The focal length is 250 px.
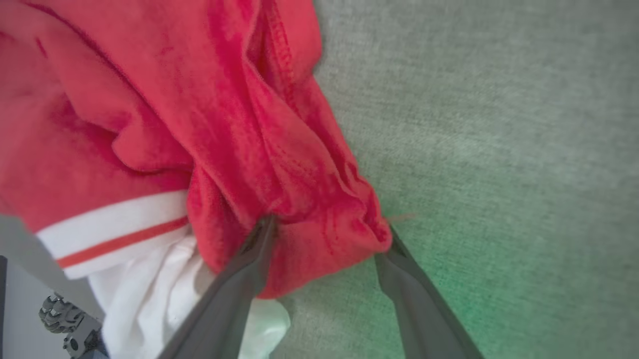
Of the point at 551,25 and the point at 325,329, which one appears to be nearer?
the point at 551,25

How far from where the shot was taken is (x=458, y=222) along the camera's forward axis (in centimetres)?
9.1

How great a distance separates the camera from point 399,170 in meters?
0.093

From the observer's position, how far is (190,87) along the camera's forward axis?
0.296 ft

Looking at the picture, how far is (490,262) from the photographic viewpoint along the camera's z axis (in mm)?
89

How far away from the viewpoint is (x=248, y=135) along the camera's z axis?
0.096 metres

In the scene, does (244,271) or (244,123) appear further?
(244,123)

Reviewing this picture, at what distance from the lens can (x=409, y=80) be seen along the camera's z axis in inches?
3.55

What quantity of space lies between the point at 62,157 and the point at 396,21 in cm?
12.4

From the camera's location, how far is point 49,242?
74mm

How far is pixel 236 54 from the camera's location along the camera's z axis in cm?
9.3

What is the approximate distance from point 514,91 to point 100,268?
0.150 metres

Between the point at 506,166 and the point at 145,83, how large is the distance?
129 millimetres

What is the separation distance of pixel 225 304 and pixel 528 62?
0.398ft

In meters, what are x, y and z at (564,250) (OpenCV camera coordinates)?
(0.086, 0.025, 0.084)

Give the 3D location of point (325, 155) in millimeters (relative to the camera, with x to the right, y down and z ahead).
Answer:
(2, -8, 92)

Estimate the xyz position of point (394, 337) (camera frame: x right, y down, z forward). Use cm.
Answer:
(3.2, 6.7, 10.4)

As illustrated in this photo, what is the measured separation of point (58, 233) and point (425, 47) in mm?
137

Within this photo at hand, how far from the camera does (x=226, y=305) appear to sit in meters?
0.064
